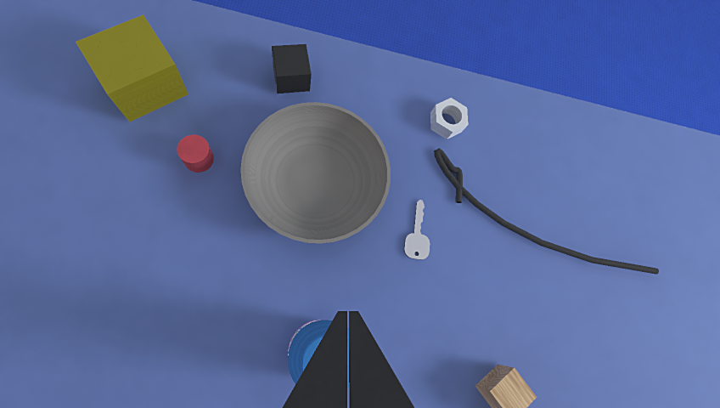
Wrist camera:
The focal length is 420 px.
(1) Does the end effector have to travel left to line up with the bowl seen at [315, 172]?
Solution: Yes.
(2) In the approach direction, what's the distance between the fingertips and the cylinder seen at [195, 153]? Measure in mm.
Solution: It's 215 mm.
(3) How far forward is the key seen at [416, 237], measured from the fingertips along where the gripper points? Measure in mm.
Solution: Estimated 220 mm.
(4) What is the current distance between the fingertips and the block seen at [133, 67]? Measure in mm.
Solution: The block seen at [133, 67] is 295 mm away.
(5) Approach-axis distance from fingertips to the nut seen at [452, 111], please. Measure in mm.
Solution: That'd be 289 mm.
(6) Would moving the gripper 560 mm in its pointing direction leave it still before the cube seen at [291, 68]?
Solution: No.
